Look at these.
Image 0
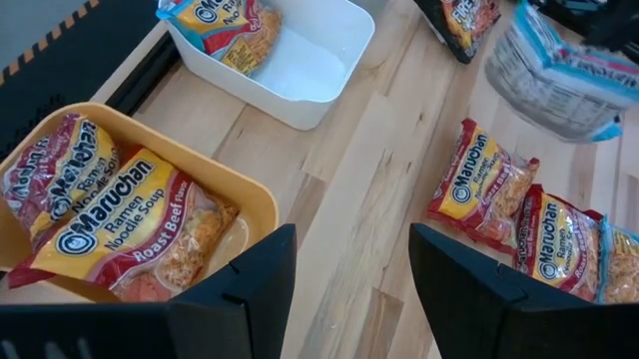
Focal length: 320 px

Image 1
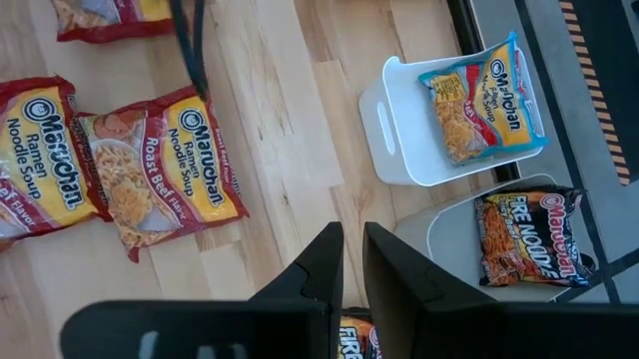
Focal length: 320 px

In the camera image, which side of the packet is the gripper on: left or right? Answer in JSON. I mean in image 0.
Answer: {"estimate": "left"}
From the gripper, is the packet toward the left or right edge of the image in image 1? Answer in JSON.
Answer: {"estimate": "right"}
